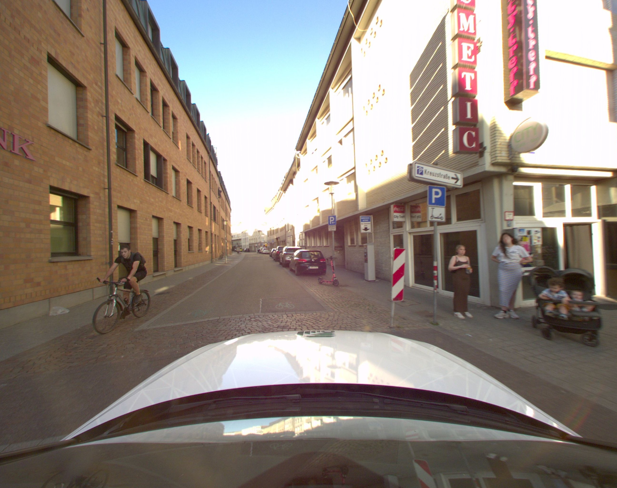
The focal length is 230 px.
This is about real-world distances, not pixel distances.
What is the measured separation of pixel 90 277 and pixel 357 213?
10714 mm

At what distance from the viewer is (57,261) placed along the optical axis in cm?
655

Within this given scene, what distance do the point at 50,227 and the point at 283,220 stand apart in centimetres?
4004

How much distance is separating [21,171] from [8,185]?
51 cm

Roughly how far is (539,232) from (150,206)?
50.6 feet

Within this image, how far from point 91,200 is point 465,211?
1208cm

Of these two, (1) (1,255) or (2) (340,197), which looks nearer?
(1) (1,255)

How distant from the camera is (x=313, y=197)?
21.3 metres

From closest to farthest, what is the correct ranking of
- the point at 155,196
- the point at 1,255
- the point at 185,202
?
1. the point at 1,255
2. the point at 155,196
3. the point at 185,202

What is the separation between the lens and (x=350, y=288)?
29.6 ft

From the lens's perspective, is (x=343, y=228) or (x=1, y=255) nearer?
(x=1, y=255)

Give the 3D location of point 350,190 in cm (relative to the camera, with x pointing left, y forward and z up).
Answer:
(-229, 1412, 314)

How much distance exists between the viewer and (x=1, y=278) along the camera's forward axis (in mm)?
5201

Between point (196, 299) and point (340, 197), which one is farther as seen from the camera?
point (340, 197)

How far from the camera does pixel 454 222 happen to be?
21.9ft

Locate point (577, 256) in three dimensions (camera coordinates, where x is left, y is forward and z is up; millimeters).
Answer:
(-7125, 6210, -360)

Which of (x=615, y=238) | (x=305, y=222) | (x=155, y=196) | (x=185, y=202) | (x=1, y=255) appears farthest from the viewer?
(x=305, y=222)

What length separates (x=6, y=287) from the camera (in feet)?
17.3

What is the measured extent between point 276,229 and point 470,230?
5539 cm

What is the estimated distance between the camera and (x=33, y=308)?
19.3ft

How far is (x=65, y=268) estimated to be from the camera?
688 centimetres

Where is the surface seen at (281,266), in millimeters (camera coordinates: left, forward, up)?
(2542, 19014, -1913)

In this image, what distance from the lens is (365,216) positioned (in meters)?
10.3
